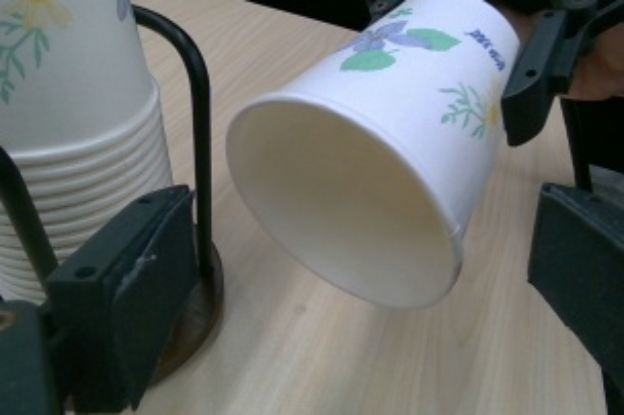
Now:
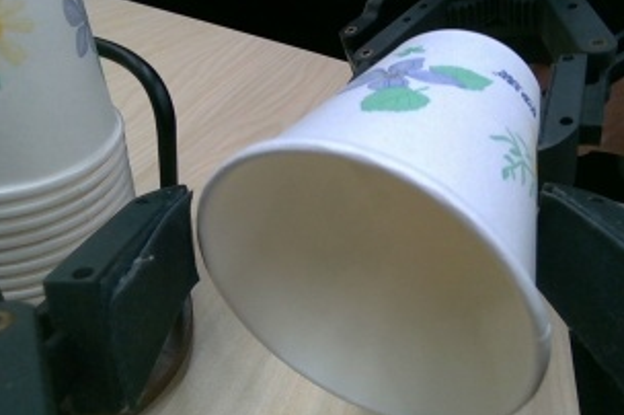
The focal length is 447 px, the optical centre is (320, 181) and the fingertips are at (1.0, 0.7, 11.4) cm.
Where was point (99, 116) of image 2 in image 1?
[137, 81]
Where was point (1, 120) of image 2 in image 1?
[49, 81]
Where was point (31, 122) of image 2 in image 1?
[77, 84]
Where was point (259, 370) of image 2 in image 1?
[288, 332]
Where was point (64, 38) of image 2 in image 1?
[106, 0]
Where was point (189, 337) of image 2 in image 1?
[221, 301]
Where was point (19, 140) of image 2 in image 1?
[66, 102]
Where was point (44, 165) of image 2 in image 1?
[88, 127]
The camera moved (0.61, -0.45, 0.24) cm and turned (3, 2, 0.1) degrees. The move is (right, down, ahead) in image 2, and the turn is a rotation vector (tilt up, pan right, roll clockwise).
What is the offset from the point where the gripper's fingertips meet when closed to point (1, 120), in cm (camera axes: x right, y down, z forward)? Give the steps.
In image 1: (49, 81)
Lens distortion: small
Without the rotation = (49, 81) rotated by (-3, -2, -0.1) degrees = (30, 104)
Parallax in x = 30 − 1 = 29 px
Pixels from centre = 30 − 320 = -290 px
Depth = (focal length × move right − pixels from centre × move ahead) / parallax = (447 × 0.61 − (-290) × 0.24) / 29 = (272.67 − (-69.6)) / 29 = 342.27 / 29 = 11.8 cm
Right of the camera = (x − centre x) × depth / focal length = (1 − 320) × 11.8 / 447 = -8.4 cm
Down from the camera = (y − centre y) × depth / focal length = (120 − 181) × 11.8 / 447 = -1.6 cm
From the fingertips = (right, down, depth) − fingertips = (-8.4, -1.6, 11.8) − (1.0, 0.7, 11.4) = (-9.4, -2.3, 0.4) cm
Between the fingers? no
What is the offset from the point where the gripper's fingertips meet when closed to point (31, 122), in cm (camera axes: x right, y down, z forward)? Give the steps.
In image 1: (77, 84)
Lens distortion: small
Without the rotation = (77, 84) rotated by (-3, -2, -0.1) degrees = (59, 107)
Parallax in x = 59 − 31 = 28 px
Pixels from centre = 59 − 320 = -261 px
Depth = (focal length × move right − pixels from centre × move ahead) / parallax = (447 × 0.61 − (-261) × 0.24) / 28 = (272.67 − (-62.64)) / 28 = 335.31 / 28 = 12.0 cm
Right of the camera = (x − centre x) × depth / focal length = (31 − 320) × 12.0 / 447 = -7.8 cm
Down from the camera = (y − centre y) × depth / focal length = (122 − 181) × 12.0 / 447 = -1.6 cm
From the fingertips = (right, down, depth) − fingertips = (-7.8, -1.6, 12.0) − (1.0, 0.7, 11.4) = (-8.8, -2.3, 0.6) cm
Between the fingers? no
